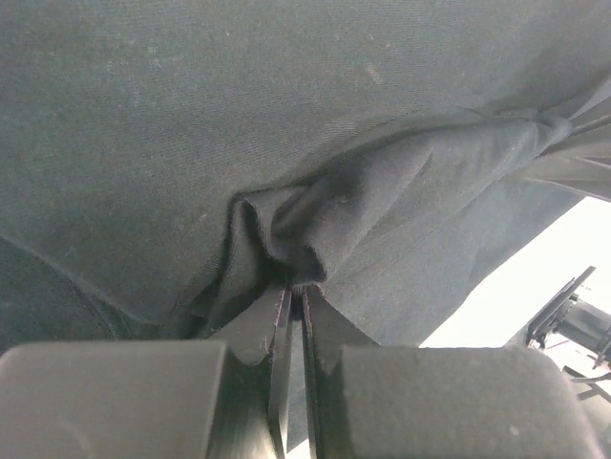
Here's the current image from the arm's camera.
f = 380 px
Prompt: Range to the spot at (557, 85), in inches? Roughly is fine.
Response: 9 inches

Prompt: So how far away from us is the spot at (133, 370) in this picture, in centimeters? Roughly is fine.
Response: 3 centimeters

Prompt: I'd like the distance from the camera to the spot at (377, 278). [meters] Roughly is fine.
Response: 0.19 meters

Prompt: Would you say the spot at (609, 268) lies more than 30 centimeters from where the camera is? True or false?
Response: true

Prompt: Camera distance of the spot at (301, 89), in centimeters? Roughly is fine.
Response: 12 centimeters

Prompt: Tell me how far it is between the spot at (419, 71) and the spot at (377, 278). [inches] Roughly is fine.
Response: 4 inches

